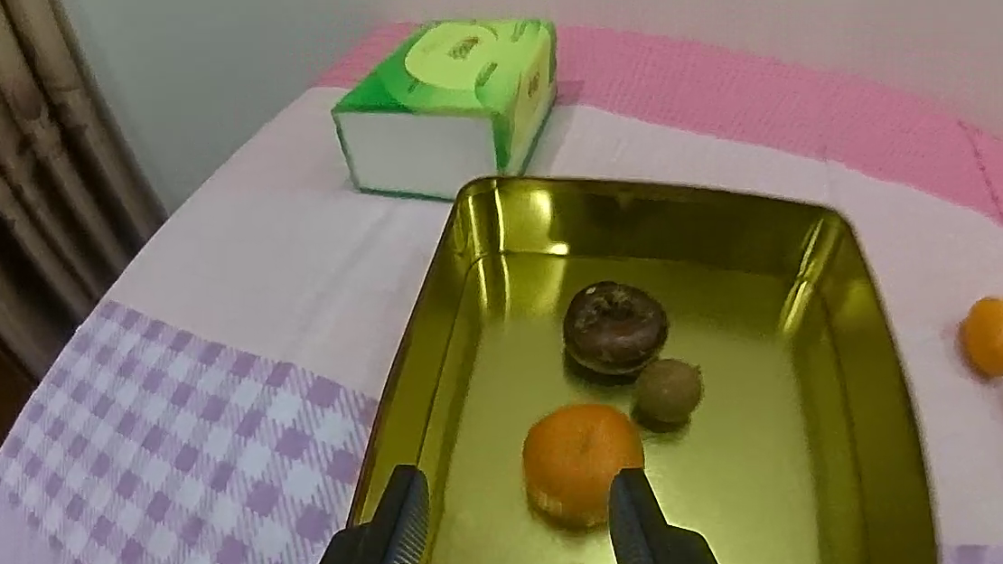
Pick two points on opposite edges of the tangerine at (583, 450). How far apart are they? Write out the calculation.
True size ~ 4.5 cm
Edges: (540, 516), (612, 407)
Apparent size = sqrt((612 - 540)**2 + (516 - 407)**2) = 131 px
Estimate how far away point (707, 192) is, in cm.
22.7
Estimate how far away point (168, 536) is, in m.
0.194
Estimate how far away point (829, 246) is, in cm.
22.5
